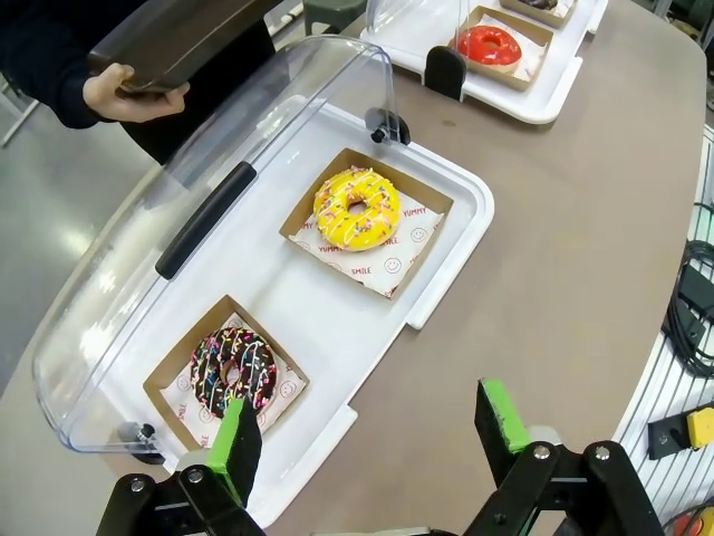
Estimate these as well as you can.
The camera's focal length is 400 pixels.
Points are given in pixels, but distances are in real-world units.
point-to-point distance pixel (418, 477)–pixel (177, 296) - 33 cm
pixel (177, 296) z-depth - 44 cm
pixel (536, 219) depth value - 43 cm
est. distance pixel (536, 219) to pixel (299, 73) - 30 cm
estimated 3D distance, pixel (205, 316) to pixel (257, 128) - 21 cm
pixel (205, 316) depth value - 40 cm
